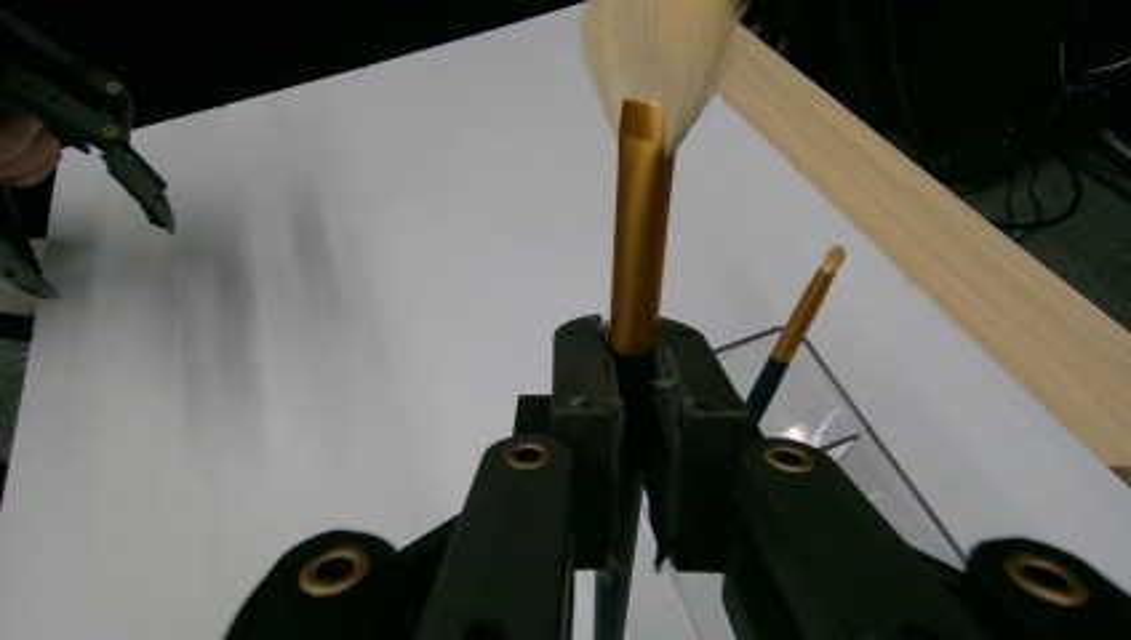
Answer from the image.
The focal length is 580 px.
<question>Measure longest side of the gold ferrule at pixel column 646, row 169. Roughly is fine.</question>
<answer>Approximately 38mm.</answer>
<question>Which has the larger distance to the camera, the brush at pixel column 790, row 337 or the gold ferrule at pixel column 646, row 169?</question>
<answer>Farther: the brush</answer>
